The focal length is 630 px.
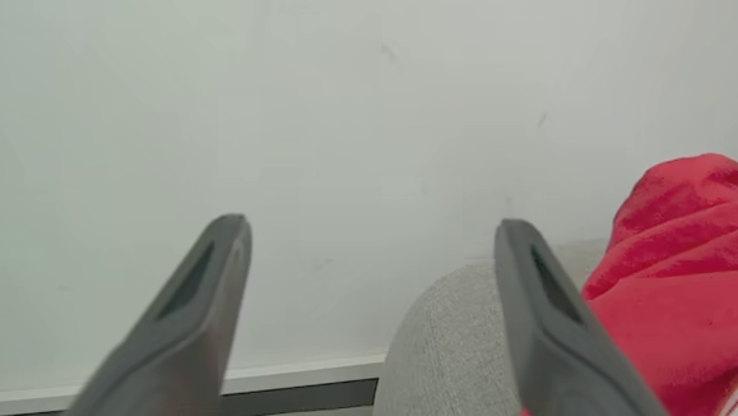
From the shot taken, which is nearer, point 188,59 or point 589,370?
point 589,370

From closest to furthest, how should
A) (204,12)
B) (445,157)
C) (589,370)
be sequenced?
(589,370) → (204,12) → (445,157)

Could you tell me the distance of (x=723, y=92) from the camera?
624mm

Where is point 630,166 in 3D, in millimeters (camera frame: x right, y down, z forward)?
(275, -44, 652)

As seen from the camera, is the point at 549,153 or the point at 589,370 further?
the point at 549,153

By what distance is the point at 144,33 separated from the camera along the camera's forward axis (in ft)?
1.841

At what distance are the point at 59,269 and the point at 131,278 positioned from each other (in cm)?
7.5

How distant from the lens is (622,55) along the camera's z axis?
0.600 meters

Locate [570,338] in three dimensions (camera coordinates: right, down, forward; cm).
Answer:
(2.6, 1.7, 8.1)

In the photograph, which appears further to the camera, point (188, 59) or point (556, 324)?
point (188, 59)

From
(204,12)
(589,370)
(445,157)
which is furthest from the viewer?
(445,157)

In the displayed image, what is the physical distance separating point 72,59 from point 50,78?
29 mm

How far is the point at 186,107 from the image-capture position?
1.947 ft

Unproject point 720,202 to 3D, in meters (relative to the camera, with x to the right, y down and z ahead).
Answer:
(0.142, -0.002, 0.247)

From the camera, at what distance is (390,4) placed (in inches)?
22.23

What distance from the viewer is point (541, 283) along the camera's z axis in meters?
0.092

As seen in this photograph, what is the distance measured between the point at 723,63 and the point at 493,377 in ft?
1.529

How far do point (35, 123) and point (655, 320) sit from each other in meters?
0.572

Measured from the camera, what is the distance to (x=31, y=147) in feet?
1.965

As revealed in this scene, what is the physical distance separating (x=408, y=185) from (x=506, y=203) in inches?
4.29

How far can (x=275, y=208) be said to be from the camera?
647mm

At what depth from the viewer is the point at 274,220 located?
2.143 ft

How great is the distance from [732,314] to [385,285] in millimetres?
505
